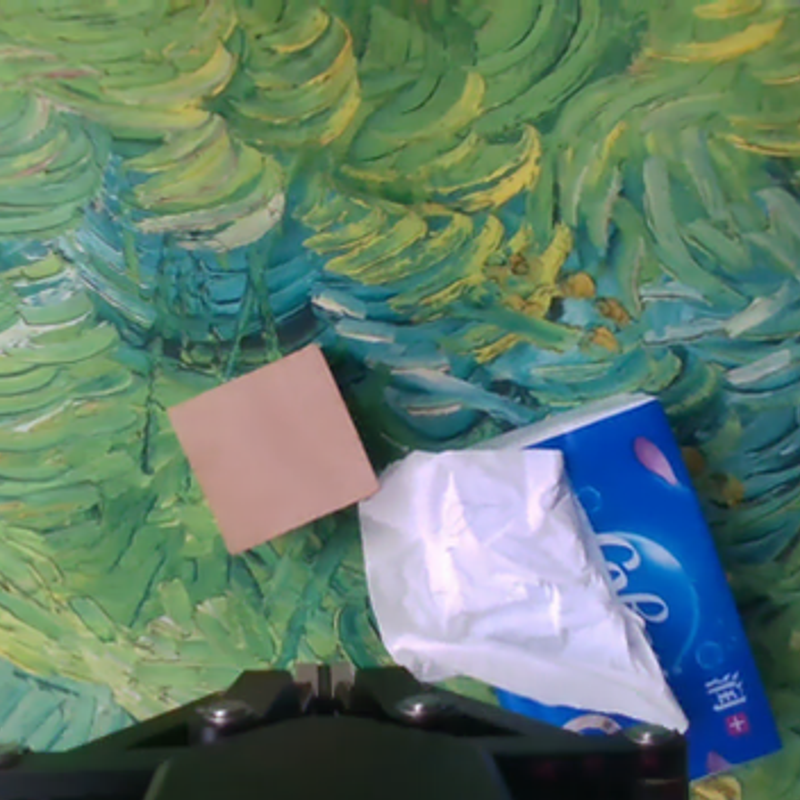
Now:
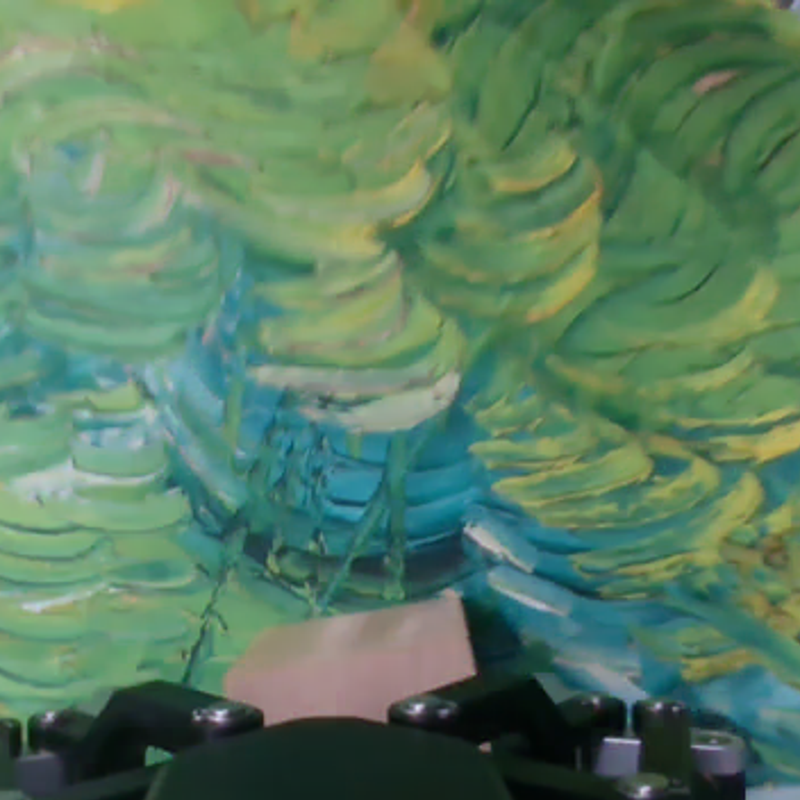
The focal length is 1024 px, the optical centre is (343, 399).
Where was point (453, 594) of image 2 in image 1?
[314, 346]
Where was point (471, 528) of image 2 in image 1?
[316, 298]
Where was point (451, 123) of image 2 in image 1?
[235, 11]
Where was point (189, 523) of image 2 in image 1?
[119, 343]
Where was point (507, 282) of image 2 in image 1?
[302, 119]
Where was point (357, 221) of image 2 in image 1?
[186, 98]
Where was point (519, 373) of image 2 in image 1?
[324, 182]
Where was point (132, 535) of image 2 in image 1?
[81, 360]
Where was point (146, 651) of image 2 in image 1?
[112, 438]
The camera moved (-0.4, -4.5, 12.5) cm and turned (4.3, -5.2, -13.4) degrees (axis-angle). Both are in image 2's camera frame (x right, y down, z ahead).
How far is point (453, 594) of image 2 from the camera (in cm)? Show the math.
Same point in image 1: (314, 346)
Lens distortion: small
Corrected for the turn = (314, 346) rotated by (-4.3, 5.2, 13.4) degrees = (410, 428)
Disparity in y = 428 - 594 = -166 px
Pixels from centre = 428 - 399 = 29 px
Depth = (focal length * move down - pixels from centre * move ahead) / disparity = (1024 * (-4.5) - 29 * 12.5) / (-166) = (-4608 - 362.5) / (-166) = -4970.5 / (-166) = 29.9 cm
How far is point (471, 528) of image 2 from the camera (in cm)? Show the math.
Same point in image 1: (316, 298)
Lens distortion: small
Corrected for the turn = (316, 298) rotated by (-4.3, 5.2, 13.4) degrees = (423, 382)
Disparity in y = 382 - 528 = -146 px
Pixels from centre = 382 - 399 = -17 px
Depth = (focal length * move down - pixels from centre * move ahead) / disparity = (1024 * (-4.5) - (-17) * 12.5) / (-146) = (-4608 - (-212.5)) / (-146) = -4395.5 / (-146) = 30.1 cm
